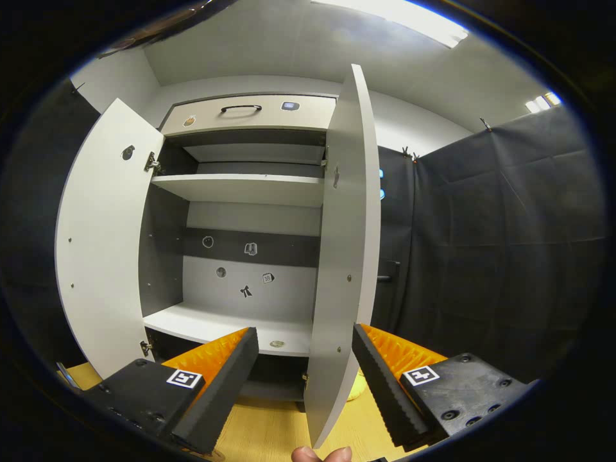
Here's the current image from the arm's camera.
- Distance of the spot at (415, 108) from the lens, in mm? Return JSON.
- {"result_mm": 1974}
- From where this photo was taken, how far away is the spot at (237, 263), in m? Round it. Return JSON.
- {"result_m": 0.70}
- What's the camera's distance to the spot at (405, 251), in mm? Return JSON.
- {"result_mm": 1090}
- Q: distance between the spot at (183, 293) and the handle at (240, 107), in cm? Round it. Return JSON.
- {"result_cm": 76}
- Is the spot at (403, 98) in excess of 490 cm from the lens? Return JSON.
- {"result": false}
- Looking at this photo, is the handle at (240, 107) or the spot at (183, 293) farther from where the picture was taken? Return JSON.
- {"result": "spot at (183, 293)"}
